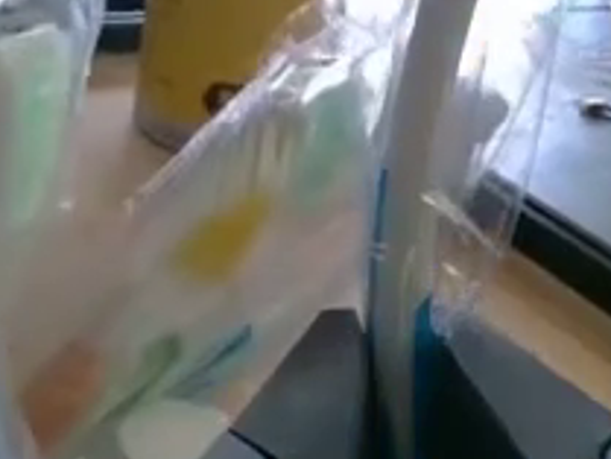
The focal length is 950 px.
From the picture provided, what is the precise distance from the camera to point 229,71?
46.0 cm

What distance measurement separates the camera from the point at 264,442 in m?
0.073

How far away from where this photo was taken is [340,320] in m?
0.101

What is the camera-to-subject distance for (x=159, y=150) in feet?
1.584

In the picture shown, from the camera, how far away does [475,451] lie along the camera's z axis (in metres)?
0.081

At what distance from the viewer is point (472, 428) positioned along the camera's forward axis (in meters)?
0.082

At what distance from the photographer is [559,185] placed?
8.335 ft

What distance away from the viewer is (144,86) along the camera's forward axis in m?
0.487
